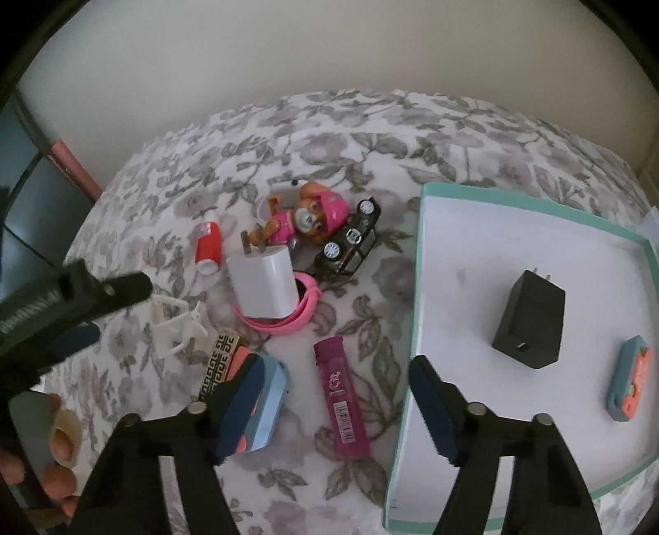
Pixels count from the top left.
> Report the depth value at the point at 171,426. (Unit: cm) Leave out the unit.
6.0
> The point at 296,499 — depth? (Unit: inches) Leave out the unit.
4.9
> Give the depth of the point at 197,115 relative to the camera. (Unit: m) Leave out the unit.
0.455
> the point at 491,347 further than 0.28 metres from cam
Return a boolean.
False
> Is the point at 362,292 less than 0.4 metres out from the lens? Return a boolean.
True
